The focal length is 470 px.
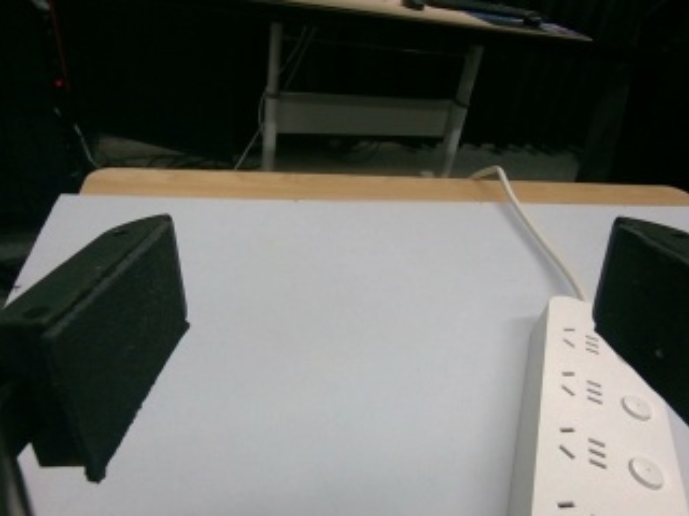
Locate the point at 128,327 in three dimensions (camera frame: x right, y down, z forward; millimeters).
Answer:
(-34, 11, 75)

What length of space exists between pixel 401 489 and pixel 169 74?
189.9 cm

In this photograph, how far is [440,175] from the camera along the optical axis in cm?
216.4

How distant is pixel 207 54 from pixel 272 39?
1.026 ft

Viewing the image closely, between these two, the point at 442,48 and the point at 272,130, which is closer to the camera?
the point at 272,130

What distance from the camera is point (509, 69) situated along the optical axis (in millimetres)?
2545

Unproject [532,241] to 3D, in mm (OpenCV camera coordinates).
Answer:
(186, -16, 457)

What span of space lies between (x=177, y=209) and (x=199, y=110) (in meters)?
1.592

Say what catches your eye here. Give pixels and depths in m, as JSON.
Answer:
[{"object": "strip", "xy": [597, 428], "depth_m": 0.237}]

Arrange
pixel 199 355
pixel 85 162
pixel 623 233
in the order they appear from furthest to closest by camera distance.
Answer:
pixel 85 162, pixel 199 355, pixel 623 233

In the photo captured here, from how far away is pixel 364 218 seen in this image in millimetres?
451

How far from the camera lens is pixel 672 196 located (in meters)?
0.667

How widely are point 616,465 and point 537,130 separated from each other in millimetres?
2872

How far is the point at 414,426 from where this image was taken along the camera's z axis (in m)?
0.260

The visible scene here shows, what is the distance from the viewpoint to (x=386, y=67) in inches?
83.30

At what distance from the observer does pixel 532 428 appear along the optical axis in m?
0.242

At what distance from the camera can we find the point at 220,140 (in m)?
1.913

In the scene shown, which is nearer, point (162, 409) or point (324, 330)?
point (162, 409)
